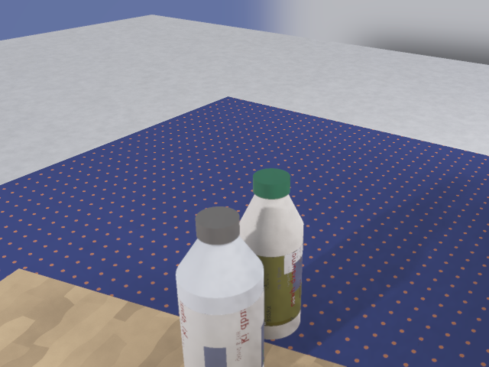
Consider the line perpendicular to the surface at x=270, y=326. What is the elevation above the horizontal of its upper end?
1 deg.

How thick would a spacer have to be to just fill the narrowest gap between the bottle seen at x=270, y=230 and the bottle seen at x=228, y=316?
1.7 centimetres.

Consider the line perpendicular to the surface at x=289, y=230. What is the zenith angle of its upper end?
64 deg.

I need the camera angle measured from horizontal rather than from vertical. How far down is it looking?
27 deg.

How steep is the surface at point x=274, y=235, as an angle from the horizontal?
64 deg.

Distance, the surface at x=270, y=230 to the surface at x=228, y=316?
8.2 centimetres.

